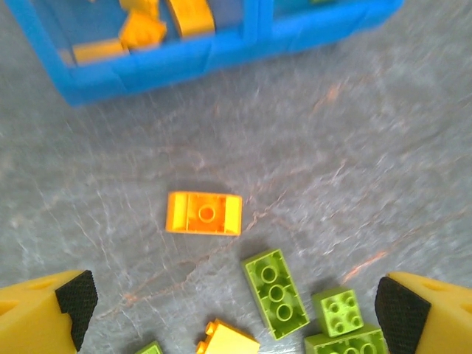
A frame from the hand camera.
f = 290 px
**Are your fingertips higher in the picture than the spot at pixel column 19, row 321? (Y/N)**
Y.

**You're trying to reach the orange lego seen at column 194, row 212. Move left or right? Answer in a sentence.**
For alignment with the orange lego seen at column 194, row 212, the direction of travel is left.

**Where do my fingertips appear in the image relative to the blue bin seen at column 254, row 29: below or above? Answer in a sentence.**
The fingertips appear below the blue bin seen at column 254, row 29 in the image.

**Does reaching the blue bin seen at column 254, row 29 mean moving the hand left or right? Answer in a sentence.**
With the gripper as reference, the blue bin seen at column 254, row 29 sits to the right.

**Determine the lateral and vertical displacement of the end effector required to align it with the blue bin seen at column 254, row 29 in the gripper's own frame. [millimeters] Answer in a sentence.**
In gripper coordinates, pointing the fingers straight at the blue bin seen at column 254, row 29 calls for a shift of 13 mm right and 78 mm up.

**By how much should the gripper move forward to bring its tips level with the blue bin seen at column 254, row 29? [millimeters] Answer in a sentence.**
Only counting the approach direction, the blue bin seen at column 254, row 29 is forward of the fingertip plane by 184 mm.

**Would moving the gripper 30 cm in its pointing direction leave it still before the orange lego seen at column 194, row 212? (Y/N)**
N.

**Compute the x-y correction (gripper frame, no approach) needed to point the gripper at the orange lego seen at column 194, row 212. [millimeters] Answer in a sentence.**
The sideways and vertical offset from the gripper's axis to the orange lego seen at column 194, row 212 is 34 mm left and 54 mm down.

